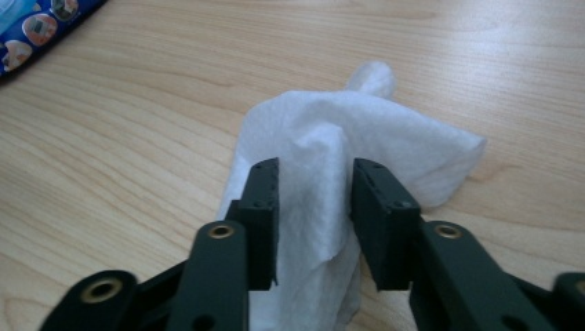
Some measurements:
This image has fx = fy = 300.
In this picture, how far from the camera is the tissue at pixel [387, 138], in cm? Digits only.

10.0

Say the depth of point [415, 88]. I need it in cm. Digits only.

14.8

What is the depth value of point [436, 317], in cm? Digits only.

6.1

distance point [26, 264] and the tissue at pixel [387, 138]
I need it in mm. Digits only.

147

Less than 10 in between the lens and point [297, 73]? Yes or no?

Yes

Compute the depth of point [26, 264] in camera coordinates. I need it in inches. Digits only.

4.7

